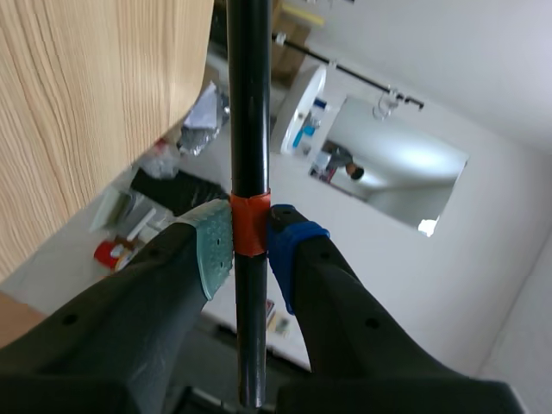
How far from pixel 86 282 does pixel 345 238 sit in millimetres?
1678

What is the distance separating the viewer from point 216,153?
88.97 inches

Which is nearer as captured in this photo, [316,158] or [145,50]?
[145,50]

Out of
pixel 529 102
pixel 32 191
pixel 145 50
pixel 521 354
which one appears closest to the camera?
pixel 32 191

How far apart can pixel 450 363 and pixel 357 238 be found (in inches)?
40.83

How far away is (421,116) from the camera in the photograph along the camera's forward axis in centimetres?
222.7

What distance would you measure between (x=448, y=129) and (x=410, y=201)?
0.534 meters

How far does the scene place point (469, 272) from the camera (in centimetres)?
221.5

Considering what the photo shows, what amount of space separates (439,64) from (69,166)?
2005 millimetres

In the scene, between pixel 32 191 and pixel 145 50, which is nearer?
pixel 32 191

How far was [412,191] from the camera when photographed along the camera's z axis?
2.235m

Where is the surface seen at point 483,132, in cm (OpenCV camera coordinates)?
(133.4, -48.1, 220.6)

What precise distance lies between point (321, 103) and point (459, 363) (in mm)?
1938

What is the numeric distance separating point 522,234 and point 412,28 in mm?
1526

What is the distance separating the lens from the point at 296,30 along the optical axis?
6.705 feet

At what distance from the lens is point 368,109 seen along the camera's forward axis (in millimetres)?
2244

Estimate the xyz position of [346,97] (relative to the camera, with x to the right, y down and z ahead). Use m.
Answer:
(0.433, -0.717, 2.248)

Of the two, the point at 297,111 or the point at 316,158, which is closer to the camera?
the point at 297,111

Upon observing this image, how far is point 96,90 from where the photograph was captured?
0.262 m

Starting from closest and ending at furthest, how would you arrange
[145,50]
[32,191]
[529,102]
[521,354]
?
[32,191] < [145,50] < [529,102] < [521,354]

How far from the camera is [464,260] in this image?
7.274 ft

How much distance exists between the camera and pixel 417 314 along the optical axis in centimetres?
222.9

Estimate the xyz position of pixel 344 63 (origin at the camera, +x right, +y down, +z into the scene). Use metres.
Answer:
(0.414, -0.931, 2.205)
